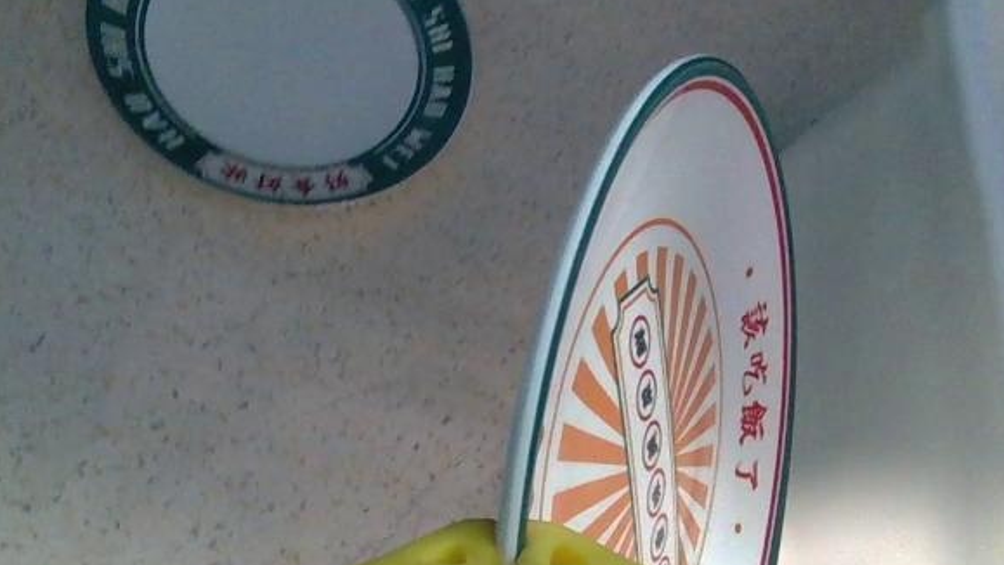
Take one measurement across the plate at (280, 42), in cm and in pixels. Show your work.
Actual span ≈ 17.8 cm
Edge pixels: (91, 51), (470, 51)
Span in pixels = 470 − 91 = 379 px
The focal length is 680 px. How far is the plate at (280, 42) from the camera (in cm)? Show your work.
Depth = focal length × actual span ÷ span in pixels = 680 × 17.8 ÷ 379 = 31.9 cm
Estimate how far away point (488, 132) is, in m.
0.365
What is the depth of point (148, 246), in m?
0.299
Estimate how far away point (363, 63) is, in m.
0.346
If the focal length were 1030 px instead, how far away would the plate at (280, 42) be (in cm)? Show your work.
Depth = focal length × actual span ÷ span in pixels = 1030 × 17.8 ÷ 379 = 48.4 cm
